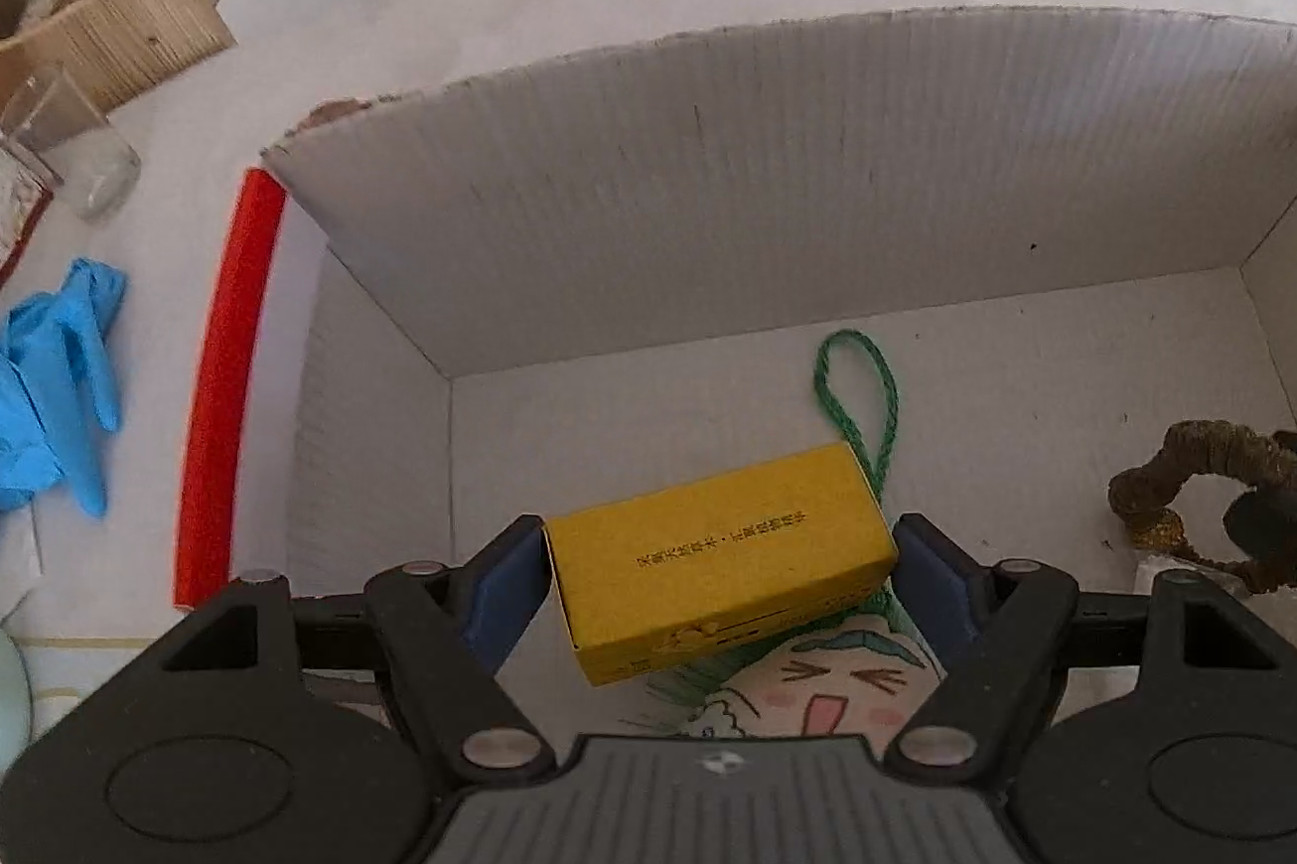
Prompt: Is the yellow box at x=676, y=574 thinner than 2 cm in width?
[A] No
[B] Yes
Response: A

Prompt: If the robot picked up the yellow box at x=676, y=574, which way would it have to carry it in the image to reach the cardboard box at x=549, y=287, down or up?
[A] down
[B] up
Response: B

